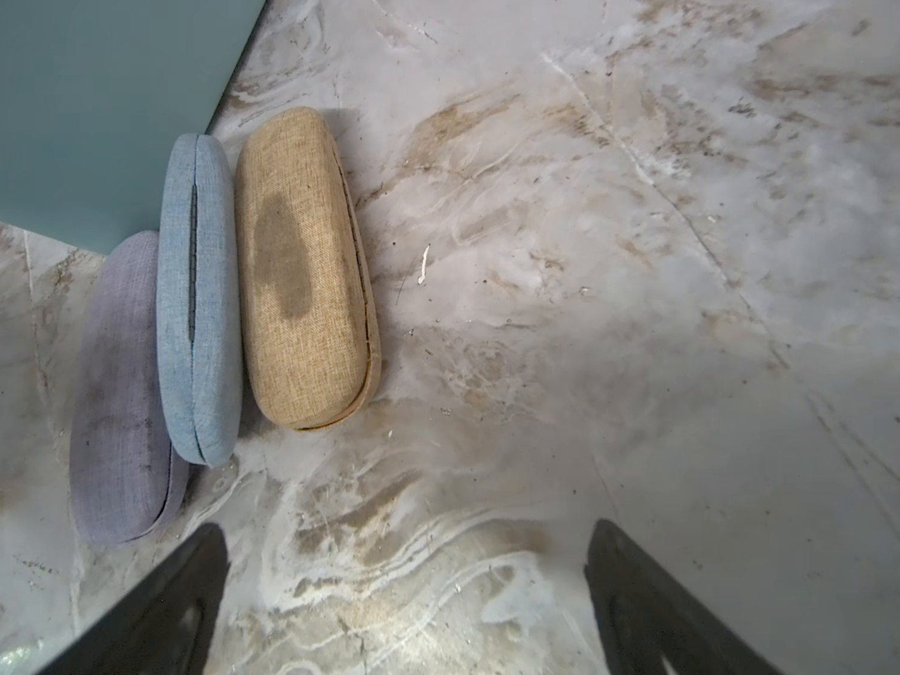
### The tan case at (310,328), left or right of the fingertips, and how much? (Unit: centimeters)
4.3 cm left

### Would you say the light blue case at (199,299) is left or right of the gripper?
left

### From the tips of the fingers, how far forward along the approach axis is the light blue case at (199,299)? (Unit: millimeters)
95 mm

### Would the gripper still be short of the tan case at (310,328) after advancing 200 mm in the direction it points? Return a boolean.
false

